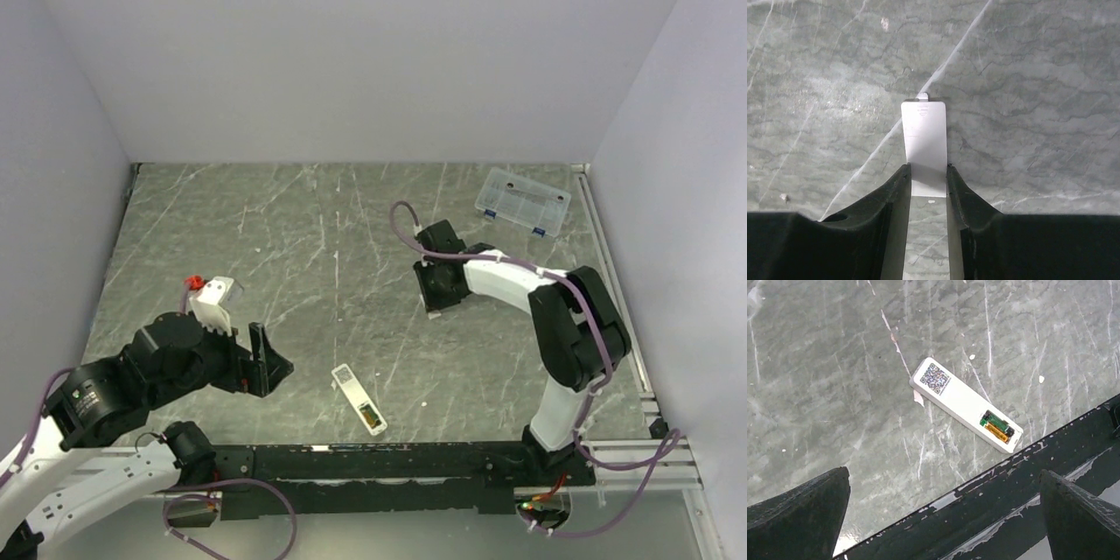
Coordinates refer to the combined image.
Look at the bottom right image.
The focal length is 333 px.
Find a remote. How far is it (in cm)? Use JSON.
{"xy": [958, 400], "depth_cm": 37.4}
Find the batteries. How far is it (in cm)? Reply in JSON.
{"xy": [997, 427], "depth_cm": 39.5}
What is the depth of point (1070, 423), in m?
0.469
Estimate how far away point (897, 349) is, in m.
0.368
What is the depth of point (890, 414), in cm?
36.2
